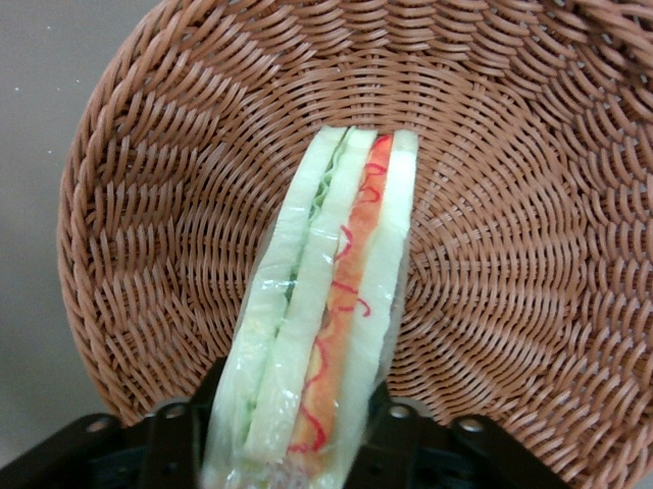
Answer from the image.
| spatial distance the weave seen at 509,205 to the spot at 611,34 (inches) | 3 |
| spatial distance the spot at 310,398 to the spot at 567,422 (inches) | 6 |
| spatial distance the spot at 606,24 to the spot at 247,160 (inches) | 6 |
